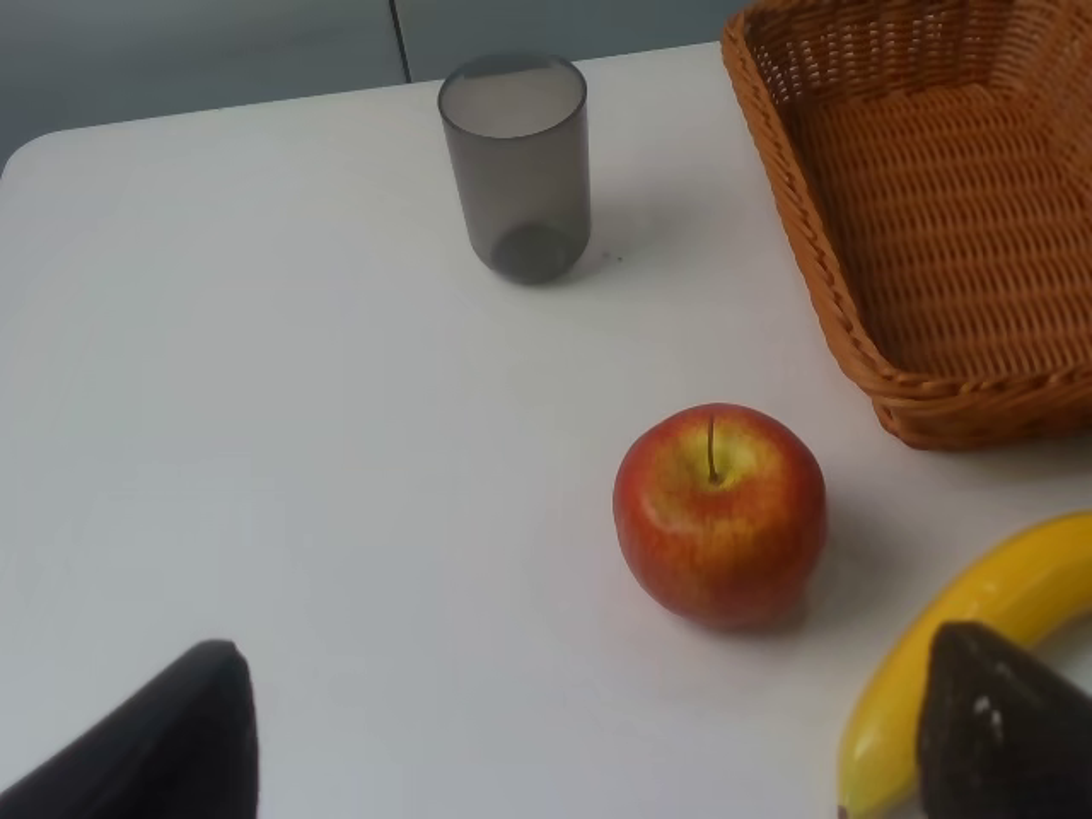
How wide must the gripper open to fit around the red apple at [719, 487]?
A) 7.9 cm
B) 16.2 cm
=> A)
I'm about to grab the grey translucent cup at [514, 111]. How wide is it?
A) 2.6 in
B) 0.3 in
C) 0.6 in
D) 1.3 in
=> A)
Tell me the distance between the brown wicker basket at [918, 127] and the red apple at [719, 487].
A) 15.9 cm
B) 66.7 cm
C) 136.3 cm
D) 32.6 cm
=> D)
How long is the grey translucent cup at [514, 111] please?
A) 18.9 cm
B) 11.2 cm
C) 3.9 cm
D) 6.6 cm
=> B)
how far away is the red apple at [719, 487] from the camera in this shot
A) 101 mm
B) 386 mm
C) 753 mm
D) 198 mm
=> B)
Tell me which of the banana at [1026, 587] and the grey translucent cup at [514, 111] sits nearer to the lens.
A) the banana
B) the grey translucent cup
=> A)
